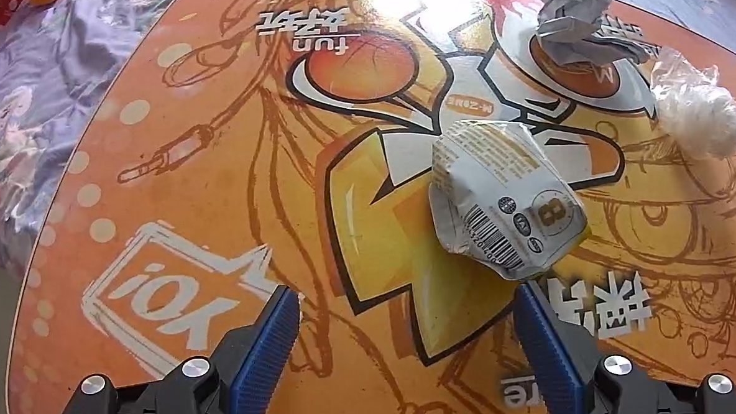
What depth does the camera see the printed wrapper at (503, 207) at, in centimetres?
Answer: ~12.4 centimetres
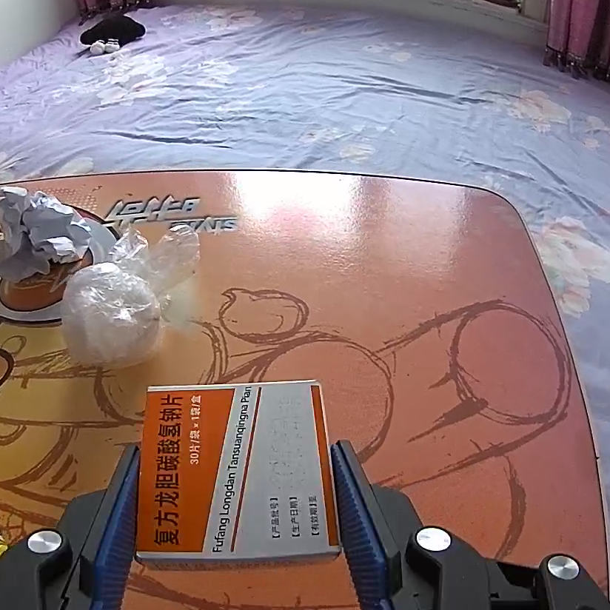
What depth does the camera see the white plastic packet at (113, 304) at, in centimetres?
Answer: ~17.0 centimetres
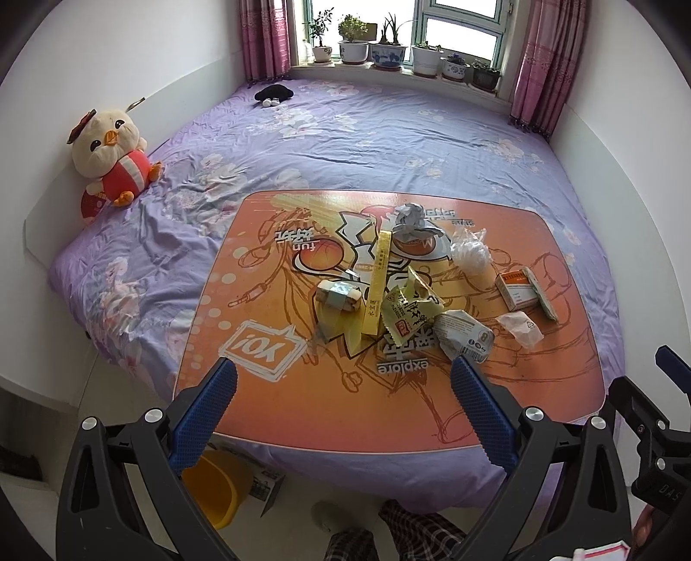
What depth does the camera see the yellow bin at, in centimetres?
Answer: ~59.7 centimetres
